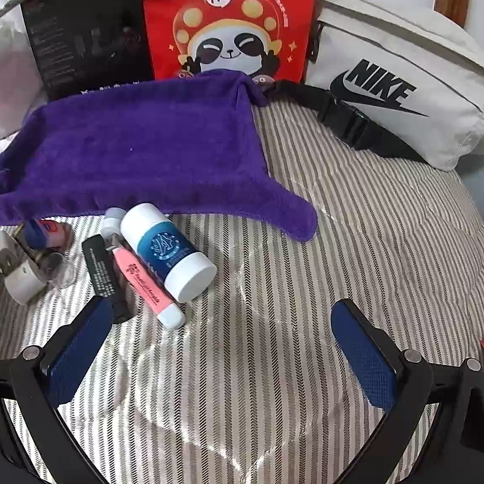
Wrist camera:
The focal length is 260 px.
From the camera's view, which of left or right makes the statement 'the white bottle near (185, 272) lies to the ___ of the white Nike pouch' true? left
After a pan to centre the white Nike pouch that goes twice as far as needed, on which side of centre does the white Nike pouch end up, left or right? left
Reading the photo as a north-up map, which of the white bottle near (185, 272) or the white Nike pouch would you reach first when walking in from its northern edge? the white Nike pouch
